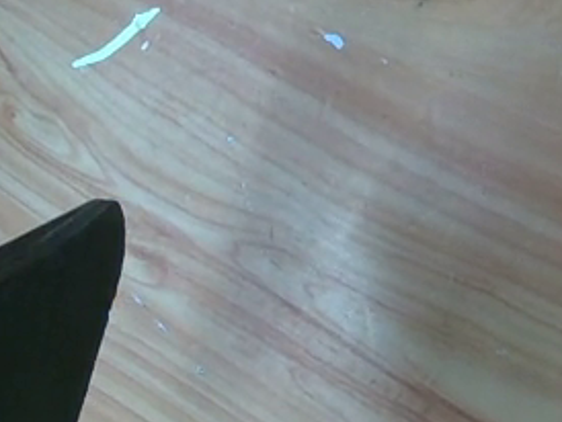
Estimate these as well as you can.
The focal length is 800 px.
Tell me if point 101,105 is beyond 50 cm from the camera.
no
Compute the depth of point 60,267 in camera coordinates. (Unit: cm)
I'd say 13.2 cm.
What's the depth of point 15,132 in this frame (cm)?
26.1 cm.
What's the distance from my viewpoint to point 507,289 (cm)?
Close to 19.1 cm.
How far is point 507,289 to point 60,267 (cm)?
My estimate is 10.7 cm.
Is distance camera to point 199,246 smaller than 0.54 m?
yes
